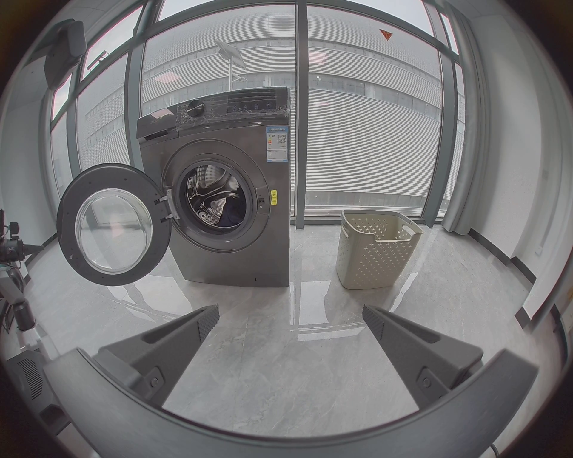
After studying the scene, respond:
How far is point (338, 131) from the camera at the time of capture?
3.348 ft

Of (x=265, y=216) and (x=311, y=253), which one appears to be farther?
(x=311, y=253)

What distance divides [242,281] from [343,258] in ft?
1.70

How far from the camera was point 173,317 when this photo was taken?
0.56 m

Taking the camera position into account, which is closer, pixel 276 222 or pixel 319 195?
pixel 276 222

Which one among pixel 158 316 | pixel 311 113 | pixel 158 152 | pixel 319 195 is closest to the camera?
pixel 158 152

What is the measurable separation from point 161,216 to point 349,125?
1.31 meters

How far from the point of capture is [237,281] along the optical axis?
2.417 ft

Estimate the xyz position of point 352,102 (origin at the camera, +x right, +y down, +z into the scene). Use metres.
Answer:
(0.483, -0.951, 0.906)

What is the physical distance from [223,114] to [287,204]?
0.36 meters

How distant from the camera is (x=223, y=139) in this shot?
42.6 centimetres

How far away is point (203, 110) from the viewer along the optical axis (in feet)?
1.22

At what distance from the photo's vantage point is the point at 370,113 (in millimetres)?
943

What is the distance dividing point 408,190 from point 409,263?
2.717 feet

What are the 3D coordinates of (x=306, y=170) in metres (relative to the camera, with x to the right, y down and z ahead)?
(0.150, -0.463, 1.171)

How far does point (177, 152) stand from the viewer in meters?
0.44

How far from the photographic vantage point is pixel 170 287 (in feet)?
2.34
